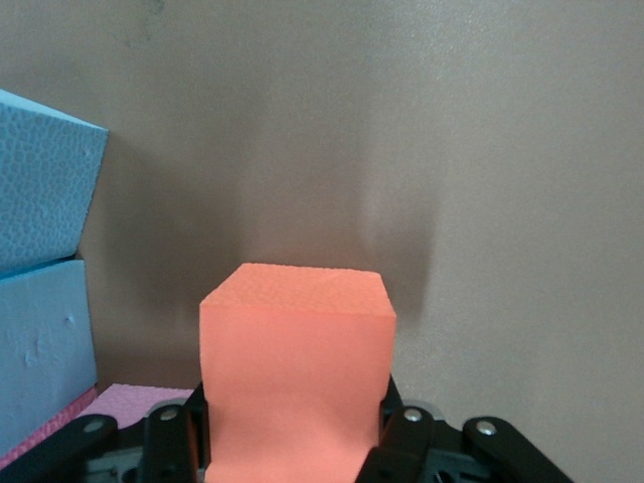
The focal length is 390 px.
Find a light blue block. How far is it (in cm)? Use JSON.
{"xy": [47, 364], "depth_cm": 15.6}
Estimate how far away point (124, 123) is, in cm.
16.9
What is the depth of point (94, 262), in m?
0.179
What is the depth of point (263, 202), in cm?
17.1
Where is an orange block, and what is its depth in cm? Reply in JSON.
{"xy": [296, 342], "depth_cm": 11.5}
